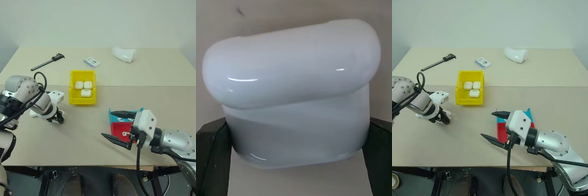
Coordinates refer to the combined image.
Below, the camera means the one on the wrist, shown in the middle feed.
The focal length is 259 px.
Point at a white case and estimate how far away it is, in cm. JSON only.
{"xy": [294, 94], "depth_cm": 7.4}
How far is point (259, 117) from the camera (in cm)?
8.4
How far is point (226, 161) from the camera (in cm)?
9.2
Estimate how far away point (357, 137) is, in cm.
8.8
